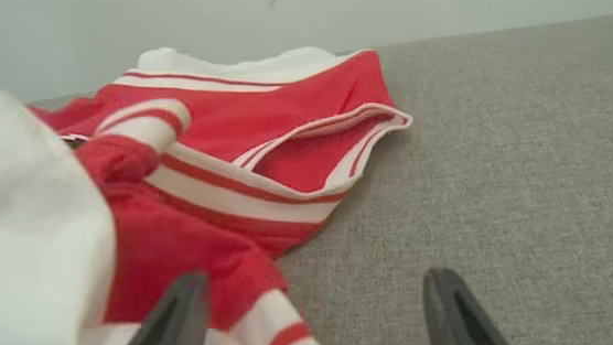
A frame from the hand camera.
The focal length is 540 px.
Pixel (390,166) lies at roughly 22 centimetres from the camera.
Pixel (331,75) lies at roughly 28 centimetres from the camera.
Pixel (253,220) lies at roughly 18 centimetres from the camera.
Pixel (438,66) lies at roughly 30 centimetres from the camera.
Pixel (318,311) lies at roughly 16 centimetres from the camera.
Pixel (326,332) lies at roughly 16 centimetres from the camera.
